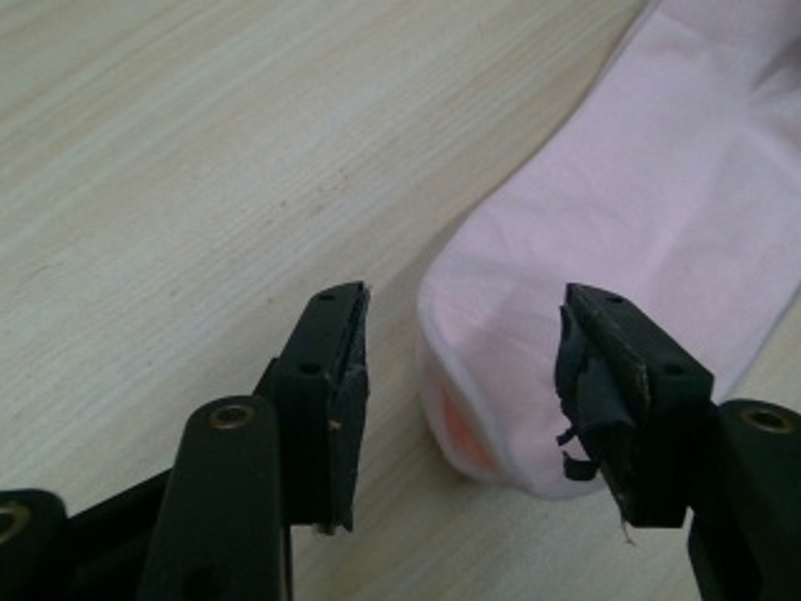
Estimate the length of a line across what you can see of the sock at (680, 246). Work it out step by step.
Actual size ≈ 8.5 cm
Edge pixels: (559, 134), (769, 327)
Size in the image = √((769 - 559)² + (327 - 134)²) = 285 px
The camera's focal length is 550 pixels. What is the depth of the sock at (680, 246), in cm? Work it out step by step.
Depth = focal length × actual size / size in the image = 550 × 8.5 / 285 = 16.4 cm
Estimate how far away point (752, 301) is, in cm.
15.9
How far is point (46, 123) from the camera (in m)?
0.156
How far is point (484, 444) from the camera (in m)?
0.119
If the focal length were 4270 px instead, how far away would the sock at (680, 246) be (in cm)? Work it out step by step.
Depth = focal length × actual size / size in the image = 4270 × 8.5 / 285 = 127.4 cm
